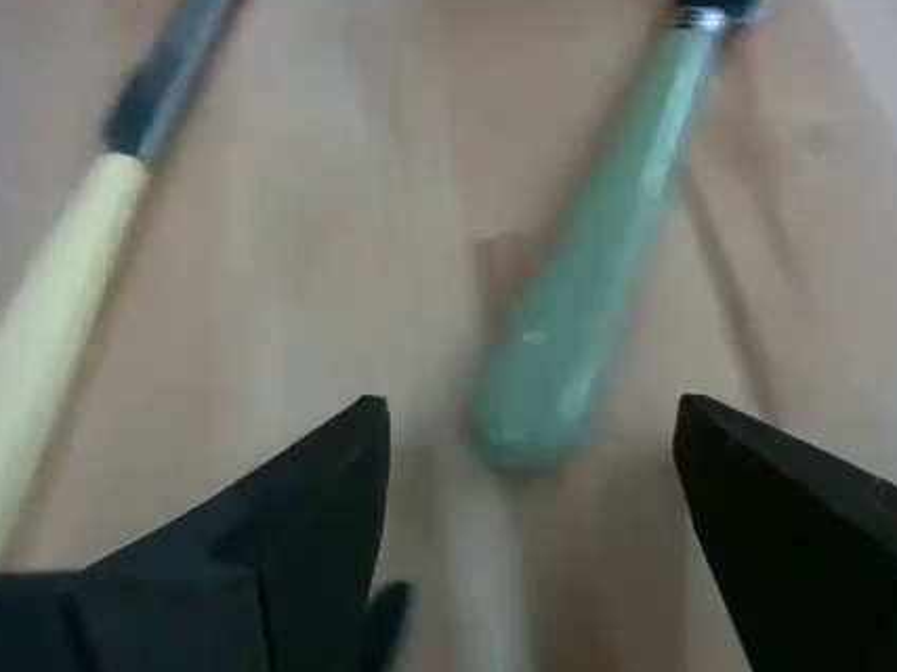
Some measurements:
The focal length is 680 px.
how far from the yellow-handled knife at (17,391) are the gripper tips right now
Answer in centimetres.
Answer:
9.5 centimetres
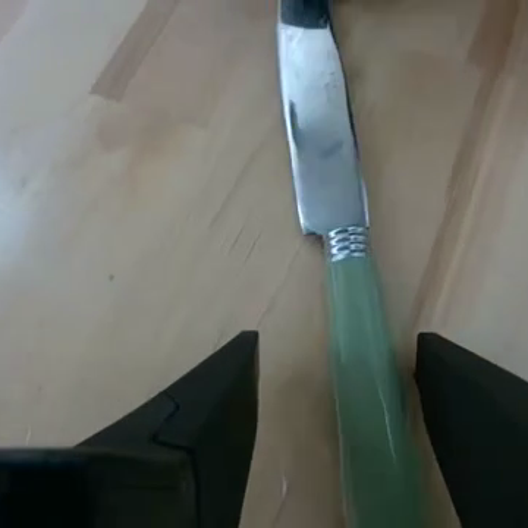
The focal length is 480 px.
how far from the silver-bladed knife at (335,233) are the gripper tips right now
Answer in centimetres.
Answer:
3.1 centimetres
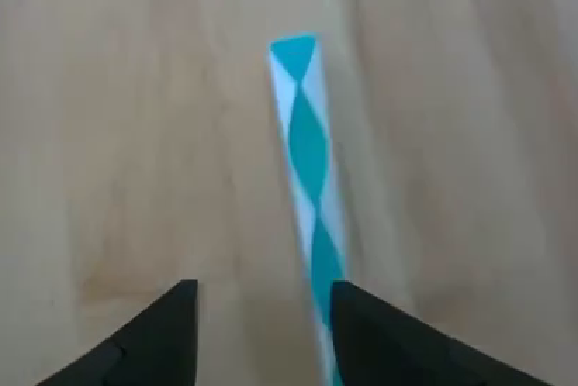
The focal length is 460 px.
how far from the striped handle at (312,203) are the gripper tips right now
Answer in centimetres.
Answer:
3.1 centimetres
